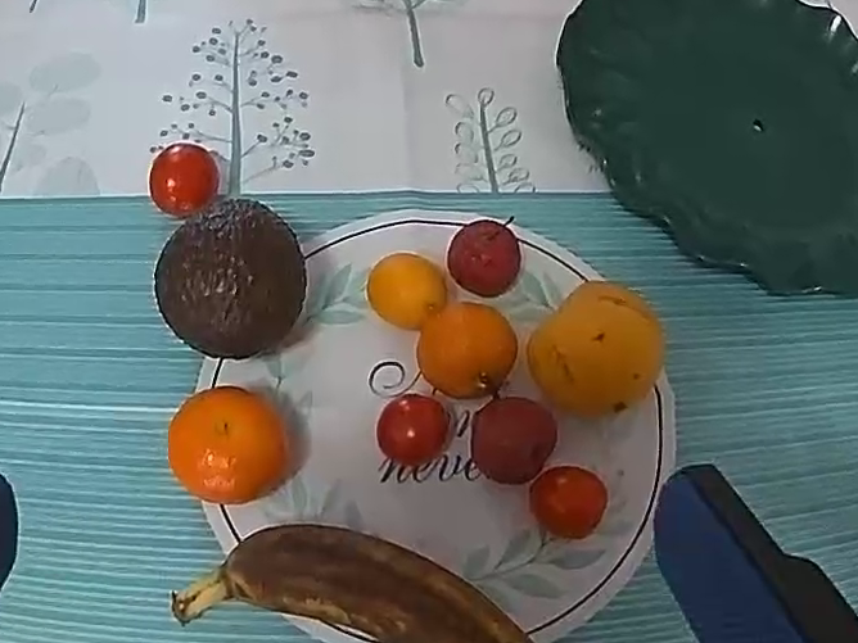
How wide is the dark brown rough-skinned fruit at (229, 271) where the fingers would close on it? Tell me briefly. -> The physical width of the dark brown rough-skinned fruit at (229, 271) comes out to 62 mm.
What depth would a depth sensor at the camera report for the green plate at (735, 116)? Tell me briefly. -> Relative to the camera, the green plate at (735, 116) sits at a depth of 400 mm.
